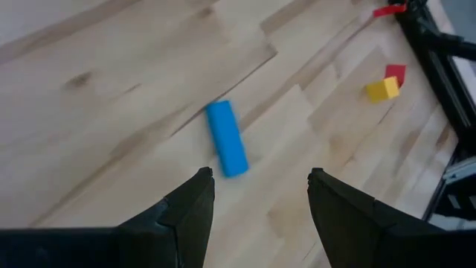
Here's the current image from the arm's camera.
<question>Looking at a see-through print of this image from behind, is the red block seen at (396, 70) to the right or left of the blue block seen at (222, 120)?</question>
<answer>Left.</answer>
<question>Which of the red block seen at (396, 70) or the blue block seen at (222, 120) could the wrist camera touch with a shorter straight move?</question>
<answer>The blue block.</answer>
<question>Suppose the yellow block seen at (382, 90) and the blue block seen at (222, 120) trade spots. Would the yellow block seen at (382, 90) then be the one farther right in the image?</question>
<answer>No.</answer>
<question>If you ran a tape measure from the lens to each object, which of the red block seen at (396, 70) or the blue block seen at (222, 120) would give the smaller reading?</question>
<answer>The blue block.</answer>
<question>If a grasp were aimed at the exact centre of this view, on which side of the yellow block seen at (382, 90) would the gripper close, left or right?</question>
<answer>Left.</answer>
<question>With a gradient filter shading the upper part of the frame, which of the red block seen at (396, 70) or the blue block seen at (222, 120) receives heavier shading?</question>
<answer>The red block.</answer>
